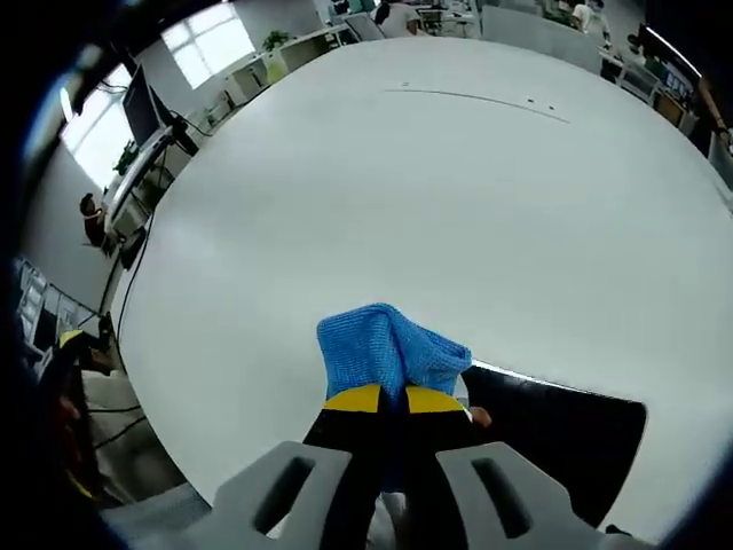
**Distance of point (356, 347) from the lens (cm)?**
Approximately 11.4 cm.

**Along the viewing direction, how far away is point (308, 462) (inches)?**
That's 2.0 in.

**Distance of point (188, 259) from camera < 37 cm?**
yes

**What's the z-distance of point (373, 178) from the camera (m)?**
Point (373, 178) sits about 0.206 m away.

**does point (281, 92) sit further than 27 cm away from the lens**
yes

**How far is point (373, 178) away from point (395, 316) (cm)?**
Looks like 14.4 cm.

